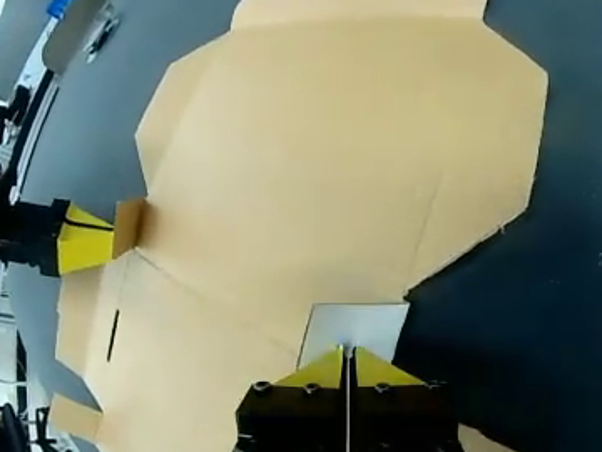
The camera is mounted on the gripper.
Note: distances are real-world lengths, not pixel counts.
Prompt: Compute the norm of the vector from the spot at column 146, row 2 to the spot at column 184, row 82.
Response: Estimated: 31.3 centimeters.

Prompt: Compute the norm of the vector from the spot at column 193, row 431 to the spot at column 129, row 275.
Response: Estimated: 11.9 centimeters.

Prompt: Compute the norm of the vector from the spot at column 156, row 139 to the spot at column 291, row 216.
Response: Estimated: 14.6 centimeters.

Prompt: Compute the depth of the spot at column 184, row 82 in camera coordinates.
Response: It's roughly 24.8 centimeters from the lens.

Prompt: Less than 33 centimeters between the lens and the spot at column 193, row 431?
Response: Yep

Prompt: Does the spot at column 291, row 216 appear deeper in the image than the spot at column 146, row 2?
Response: Nope

